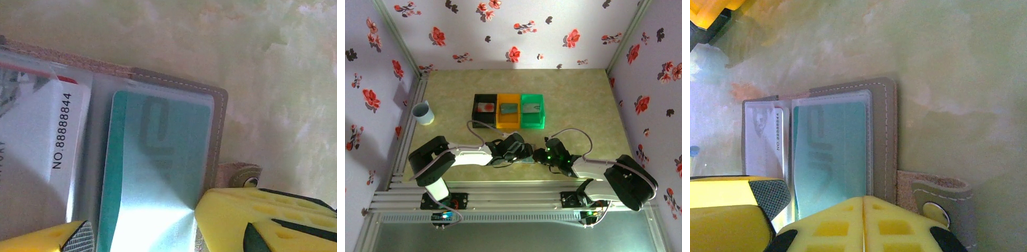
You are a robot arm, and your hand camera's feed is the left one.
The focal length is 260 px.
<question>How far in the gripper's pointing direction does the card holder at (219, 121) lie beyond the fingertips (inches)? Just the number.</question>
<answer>2.4</answer>
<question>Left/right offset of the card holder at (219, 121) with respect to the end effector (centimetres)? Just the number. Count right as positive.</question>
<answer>2.7</answer>
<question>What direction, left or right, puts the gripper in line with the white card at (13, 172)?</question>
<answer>left</answer>
